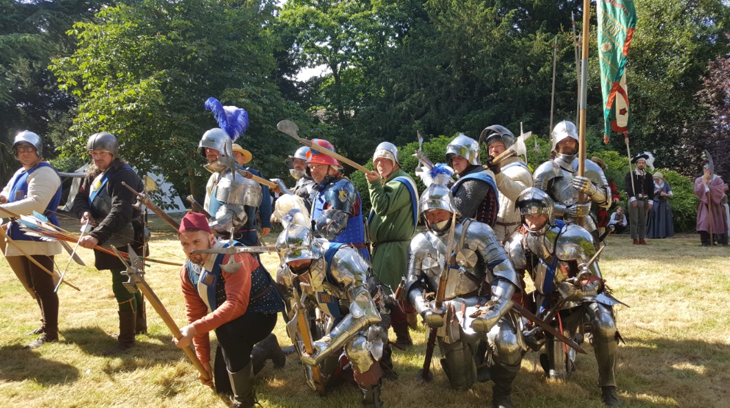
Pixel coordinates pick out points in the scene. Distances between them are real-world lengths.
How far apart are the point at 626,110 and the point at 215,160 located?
351 cm

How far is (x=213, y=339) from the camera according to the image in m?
4.79

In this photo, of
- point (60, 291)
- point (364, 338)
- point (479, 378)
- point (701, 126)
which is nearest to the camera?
point (364, 338)

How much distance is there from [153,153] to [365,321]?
13359mm

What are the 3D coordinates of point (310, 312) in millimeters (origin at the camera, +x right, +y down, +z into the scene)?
(-438, 882, 4020)

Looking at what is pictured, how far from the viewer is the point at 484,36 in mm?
19688

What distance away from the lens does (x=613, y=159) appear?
1326 centimetres

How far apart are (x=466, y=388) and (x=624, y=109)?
8.72 ft

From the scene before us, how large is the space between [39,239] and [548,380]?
4.52 m

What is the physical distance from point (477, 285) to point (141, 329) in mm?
3496

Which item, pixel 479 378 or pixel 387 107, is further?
pixel 387 107

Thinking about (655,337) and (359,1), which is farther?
(359,1)

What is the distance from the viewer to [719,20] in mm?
16359

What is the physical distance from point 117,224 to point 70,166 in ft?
79.2

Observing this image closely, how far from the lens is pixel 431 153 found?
12.9 m

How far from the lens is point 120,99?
13344mm

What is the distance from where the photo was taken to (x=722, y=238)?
10602 millimetres

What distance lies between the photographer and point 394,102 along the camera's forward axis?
69.3 ft

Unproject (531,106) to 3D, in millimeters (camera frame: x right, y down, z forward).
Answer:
(6658, -3887, 19859)

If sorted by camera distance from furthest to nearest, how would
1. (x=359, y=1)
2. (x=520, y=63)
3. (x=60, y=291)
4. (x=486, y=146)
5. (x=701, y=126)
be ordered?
(x=359, y=1) > (x=520, y=63) > (x=701, y=126) > (x=60, y=291) > (x=486, y=146)

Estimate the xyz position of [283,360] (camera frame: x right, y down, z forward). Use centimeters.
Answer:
(-67, 129, 410)

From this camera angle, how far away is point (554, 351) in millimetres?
3656

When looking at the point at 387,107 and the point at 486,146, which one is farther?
the point at 387,107
